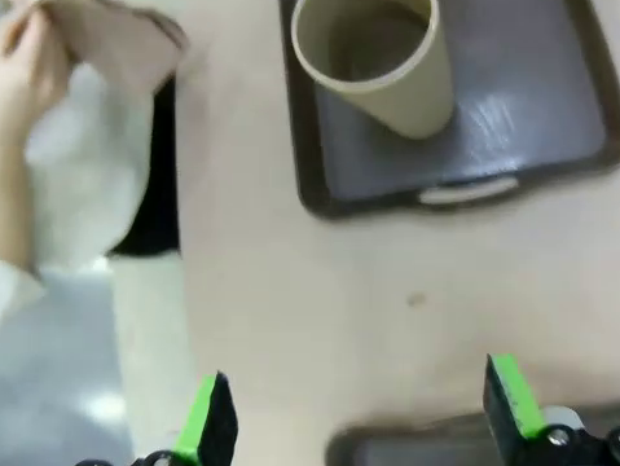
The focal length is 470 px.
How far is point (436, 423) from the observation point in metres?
0.362

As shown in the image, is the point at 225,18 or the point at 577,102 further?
the point at 225,18

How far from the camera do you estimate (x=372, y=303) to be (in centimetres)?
39.8

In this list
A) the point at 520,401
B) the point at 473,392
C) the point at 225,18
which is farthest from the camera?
the point at 225,18

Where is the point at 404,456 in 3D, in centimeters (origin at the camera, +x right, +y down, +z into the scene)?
(8.0, 19.5, 37.3)

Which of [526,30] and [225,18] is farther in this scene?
[225,18]

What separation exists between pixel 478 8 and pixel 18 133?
17.00 inches

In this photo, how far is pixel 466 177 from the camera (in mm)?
372

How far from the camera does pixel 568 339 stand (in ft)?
1.089

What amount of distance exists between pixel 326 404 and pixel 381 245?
15.2 centimetres

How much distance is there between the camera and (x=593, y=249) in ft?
1.080

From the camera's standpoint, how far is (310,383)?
0.415 metres

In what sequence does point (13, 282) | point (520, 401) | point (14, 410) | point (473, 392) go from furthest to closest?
point (14, 410) → point (13, 282) → point (473, 392) → point (520, 401)

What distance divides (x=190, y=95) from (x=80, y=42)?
0.151 m

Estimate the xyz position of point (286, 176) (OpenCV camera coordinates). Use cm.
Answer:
(-2.2, -5.2, 43.7)

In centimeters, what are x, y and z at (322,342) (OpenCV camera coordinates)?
(1.1, 9.8, 41.3)

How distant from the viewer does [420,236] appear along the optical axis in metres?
0.386

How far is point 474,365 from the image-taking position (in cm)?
36.1

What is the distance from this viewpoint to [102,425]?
65.18 inches

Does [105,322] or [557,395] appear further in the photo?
[105,322]

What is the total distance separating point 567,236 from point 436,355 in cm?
14.5

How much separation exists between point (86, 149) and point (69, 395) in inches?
65.93

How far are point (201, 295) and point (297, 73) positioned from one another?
0.780 ft
